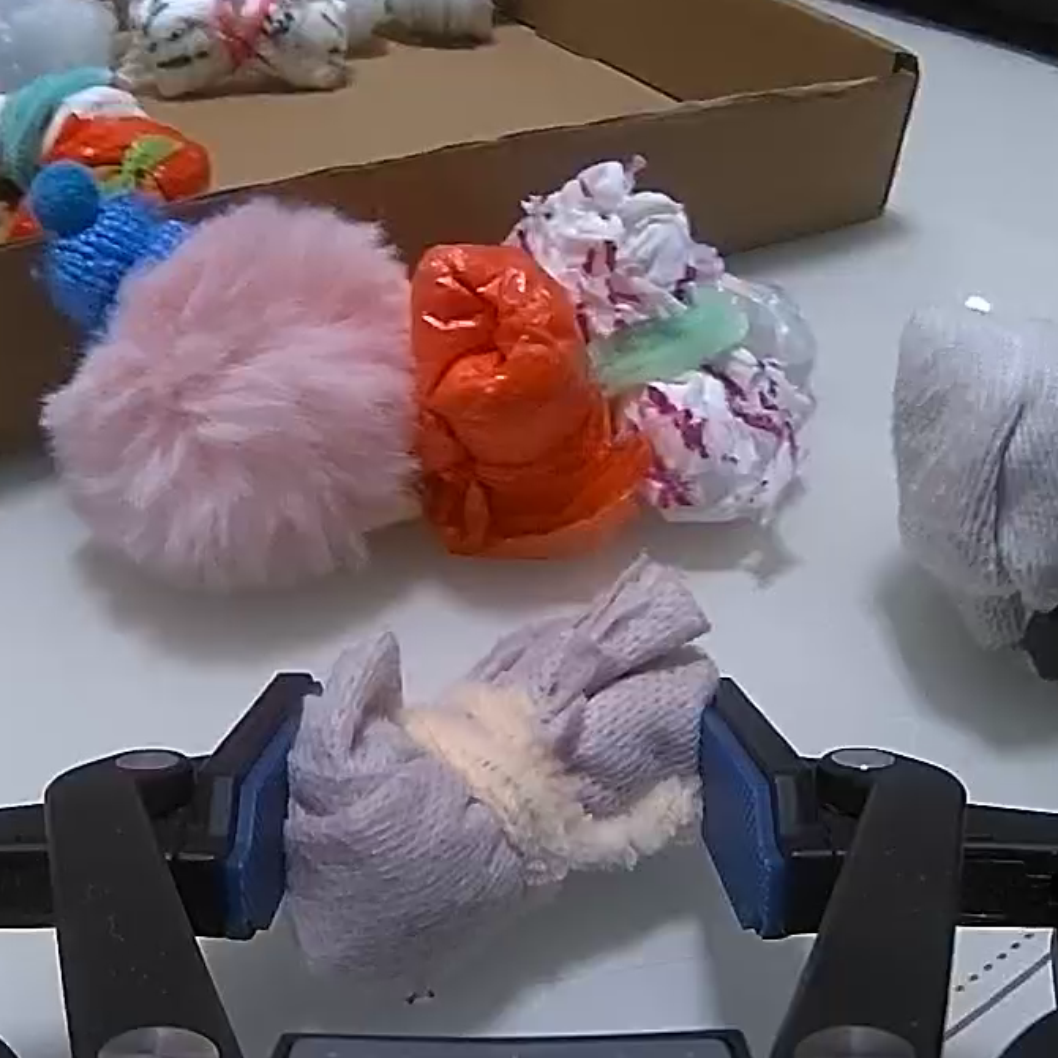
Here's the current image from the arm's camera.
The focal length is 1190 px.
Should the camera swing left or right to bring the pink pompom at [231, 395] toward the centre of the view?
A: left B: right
A
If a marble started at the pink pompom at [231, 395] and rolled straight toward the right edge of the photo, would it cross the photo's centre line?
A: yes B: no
A
